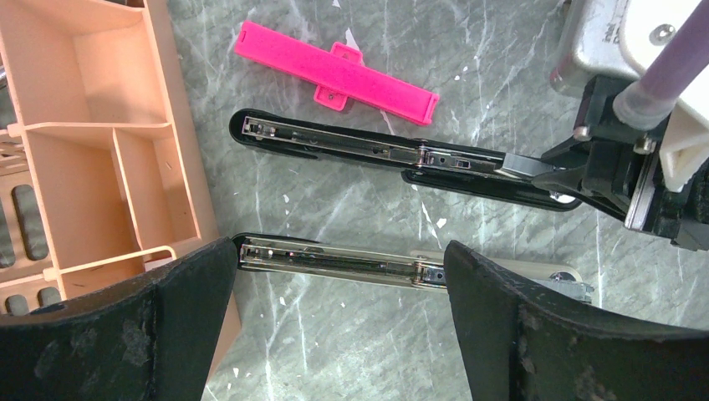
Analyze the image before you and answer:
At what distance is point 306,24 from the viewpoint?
0.954 ft

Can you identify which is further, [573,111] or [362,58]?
[573,111]

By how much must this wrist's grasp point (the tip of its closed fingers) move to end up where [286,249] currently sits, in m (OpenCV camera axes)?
(-0.043, 0.017, 0.117)

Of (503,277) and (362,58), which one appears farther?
(362,58)

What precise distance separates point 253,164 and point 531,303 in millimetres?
245

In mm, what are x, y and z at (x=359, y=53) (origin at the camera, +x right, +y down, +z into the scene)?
(4, -118, 284)

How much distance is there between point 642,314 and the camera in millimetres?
314

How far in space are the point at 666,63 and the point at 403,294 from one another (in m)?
0.24

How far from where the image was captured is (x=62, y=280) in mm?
192

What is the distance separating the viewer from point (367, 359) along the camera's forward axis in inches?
11.64

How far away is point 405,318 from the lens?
298 millimetres

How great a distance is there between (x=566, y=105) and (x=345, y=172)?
0.20 meters

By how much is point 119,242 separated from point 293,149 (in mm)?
139

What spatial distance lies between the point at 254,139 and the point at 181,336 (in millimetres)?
188

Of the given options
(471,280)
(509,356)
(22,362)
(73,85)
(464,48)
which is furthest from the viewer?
(464,48)

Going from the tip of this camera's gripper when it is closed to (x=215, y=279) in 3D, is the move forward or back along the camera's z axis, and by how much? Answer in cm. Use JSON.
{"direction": "back", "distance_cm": 2.4}

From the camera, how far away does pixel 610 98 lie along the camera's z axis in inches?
4.33

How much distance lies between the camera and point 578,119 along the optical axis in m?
0.12

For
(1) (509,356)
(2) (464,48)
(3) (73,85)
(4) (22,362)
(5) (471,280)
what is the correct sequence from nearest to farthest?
(4) (22,362), (1) (509,356), (5) (471,280), (3) (73,85), (2) (464,48)

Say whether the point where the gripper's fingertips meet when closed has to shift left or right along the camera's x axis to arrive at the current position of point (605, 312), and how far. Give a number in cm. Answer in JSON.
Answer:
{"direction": "right", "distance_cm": 6.2}

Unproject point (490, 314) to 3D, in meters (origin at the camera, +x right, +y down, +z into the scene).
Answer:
(0.037, 0.031, 0.098)

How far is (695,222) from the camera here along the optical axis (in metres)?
0.14

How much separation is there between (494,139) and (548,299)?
24.3 cm

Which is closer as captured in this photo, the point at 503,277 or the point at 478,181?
the point at 503,277

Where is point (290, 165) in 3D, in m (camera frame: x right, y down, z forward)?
(-0.051, -0.030, 0.290)

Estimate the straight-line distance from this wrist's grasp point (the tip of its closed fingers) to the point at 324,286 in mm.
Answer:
153

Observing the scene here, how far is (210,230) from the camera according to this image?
0.877 ft
